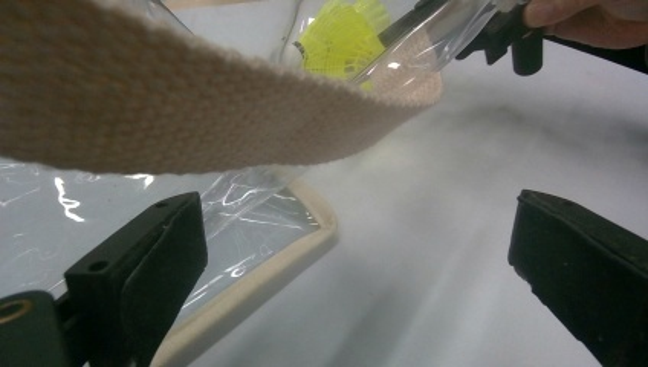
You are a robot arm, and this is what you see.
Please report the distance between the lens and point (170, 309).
Approx. 74 millimeters
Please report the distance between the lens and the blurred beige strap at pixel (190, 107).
Approx. 42 millimeters
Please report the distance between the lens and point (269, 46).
Approx. 346 millimeters
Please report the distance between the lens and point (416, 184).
Approx. 223 millimeters
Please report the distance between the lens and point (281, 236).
Approx. 172 millimeters
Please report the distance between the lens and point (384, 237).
Approx. 186 millimeters
